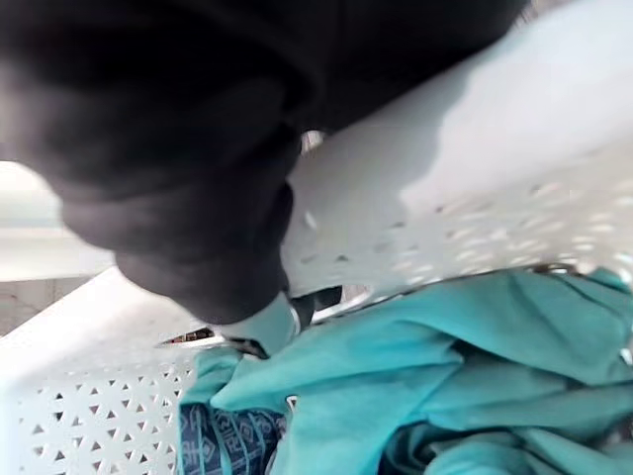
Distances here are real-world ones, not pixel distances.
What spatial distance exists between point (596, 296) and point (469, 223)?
8.2 centimetres

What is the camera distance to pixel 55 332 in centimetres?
12.1

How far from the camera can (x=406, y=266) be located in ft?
0.322

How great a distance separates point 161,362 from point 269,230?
0.589 ft

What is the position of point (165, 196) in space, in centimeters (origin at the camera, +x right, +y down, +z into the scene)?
(-2.2, -0.8, 4.7)

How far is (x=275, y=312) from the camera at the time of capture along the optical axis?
0.272 feet

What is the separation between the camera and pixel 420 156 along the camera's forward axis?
5.9 cm

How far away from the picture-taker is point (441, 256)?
3.74 inches

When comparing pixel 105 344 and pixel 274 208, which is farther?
pixel 105 344

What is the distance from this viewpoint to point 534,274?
11.9 cm

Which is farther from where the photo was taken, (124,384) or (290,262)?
(124,384)

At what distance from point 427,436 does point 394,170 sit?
119 mm

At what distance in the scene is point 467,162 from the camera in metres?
0.058

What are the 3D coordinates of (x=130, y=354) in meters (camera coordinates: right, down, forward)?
(-0.095, 0.055, 0.159)

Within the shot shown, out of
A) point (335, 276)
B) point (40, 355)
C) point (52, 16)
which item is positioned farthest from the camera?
point (40, 355)

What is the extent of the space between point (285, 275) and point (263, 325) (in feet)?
0.051

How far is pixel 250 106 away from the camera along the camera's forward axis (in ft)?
0.145

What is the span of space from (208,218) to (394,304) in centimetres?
9.5

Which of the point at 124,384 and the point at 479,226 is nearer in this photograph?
the point at 479,226

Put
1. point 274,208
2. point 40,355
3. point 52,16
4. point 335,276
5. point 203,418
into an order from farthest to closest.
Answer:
point 203,418, point 40,355, point 335,276, point 274,208, point 52,16

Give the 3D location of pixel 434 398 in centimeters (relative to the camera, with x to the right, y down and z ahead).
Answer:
(5.1, 6.0, 12.2)

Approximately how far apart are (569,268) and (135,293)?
16.0 cm

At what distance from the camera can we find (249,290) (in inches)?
2.72
